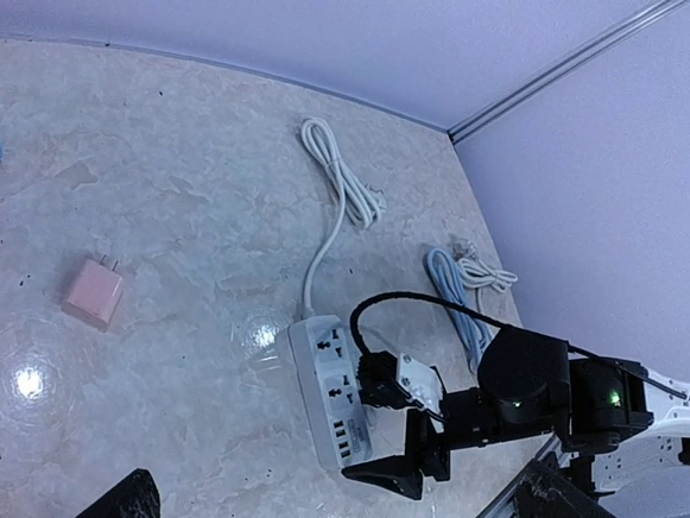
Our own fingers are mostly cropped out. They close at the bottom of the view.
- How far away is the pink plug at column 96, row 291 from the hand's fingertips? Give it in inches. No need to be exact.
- Around 11 inches.
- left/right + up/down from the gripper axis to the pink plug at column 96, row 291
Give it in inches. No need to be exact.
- Left 7 inches, down 2 inches.
